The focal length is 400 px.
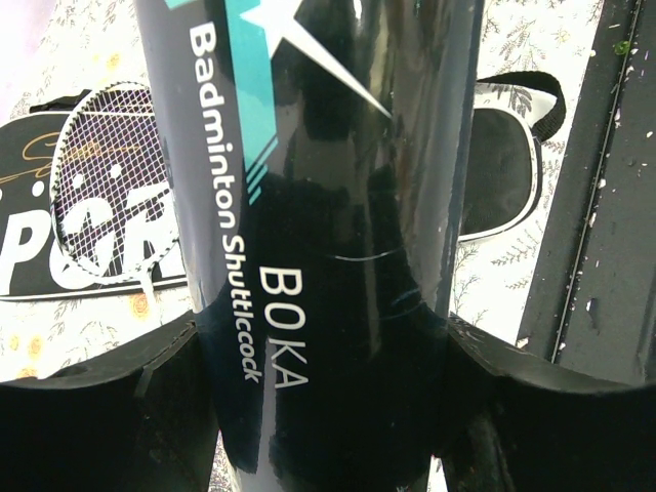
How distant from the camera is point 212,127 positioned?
0.067 m

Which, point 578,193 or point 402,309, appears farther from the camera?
point 578,193

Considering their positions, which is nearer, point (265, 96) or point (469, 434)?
point (265, 96)

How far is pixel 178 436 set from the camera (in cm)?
8.9

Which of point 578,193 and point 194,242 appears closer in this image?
point 194,242

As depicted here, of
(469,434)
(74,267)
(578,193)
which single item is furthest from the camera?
(74,267)

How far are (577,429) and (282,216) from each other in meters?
0.052

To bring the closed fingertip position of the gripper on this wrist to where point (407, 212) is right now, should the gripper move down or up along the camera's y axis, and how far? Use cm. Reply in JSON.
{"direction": "up", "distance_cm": 2.6}

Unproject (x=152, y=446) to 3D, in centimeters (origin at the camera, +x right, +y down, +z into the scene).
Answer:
(-3.4, 3.8, 7.6)

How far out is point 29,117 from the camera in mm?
506

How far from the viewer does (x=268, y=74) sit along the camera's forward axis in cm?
6.1

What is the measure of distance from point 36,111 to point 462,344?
614 millimetres

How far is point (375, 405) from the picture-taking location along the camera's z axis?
0.276ft

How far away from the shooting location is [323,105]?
0.061 metres

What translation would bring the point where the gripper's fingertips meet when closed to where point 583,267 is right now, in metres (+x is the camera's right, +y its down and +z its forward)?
(0.171, -0.008, 0.115)

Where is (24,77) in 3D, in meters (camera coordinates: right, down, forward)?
(-0.444, -0.251, 0.575)

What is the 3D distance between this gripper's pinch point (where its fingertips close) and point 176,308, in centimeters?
27.6

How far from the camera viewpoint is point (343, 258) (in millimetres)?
71

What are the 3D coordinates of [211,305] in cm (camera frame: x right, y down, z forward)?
(-2.5, 1.2, 8.5)

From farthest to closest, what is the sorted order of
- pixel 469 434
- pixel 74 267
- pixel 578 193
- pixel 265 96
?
pixel 74 267 > pixel 578 193 > pixel 469 434 > pixel 265 96

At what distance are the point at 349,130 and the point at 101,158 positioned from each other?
47.4 cm

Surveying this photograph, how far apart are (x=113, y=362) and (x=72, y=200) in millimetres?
452

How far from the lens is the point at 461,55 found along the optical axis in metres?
0.068

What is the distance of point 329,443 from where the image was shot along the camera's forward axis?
0.086m

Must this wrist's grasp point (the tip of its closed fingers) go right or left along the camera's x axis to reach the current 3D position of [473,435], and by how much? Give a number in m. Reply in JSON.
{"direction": "right", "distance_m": 0.032}

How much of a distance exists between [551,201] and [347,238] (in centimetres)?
26.2

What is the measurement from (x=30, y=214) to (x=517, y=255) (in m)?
0.529
